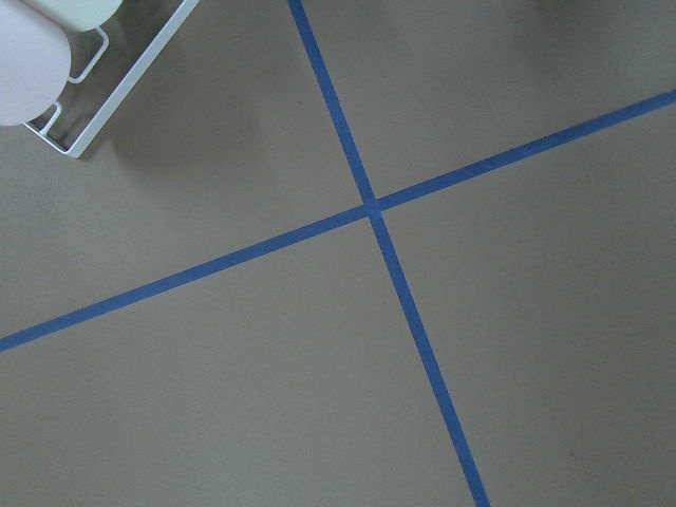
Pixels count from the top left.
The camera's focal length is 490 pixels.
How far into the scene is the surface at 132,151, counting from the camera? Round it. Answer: ~39 cm
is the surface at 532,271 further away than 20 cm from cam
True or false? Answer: true
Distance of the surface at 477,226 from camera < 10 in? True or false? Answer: false
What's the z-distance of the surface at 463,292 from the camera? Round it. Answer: ~37 cm
